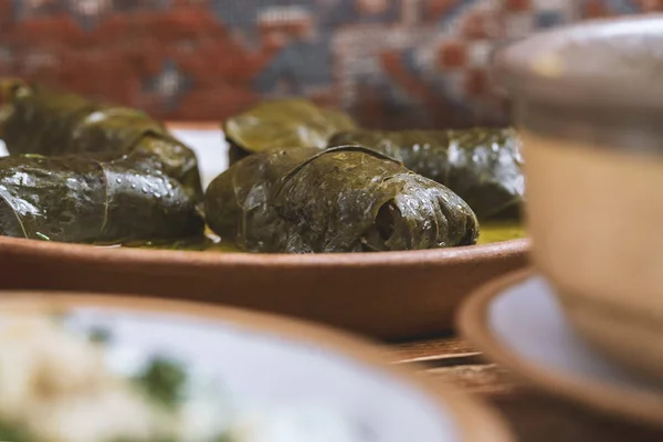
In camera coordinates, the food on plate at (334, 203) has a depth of 409 mm.
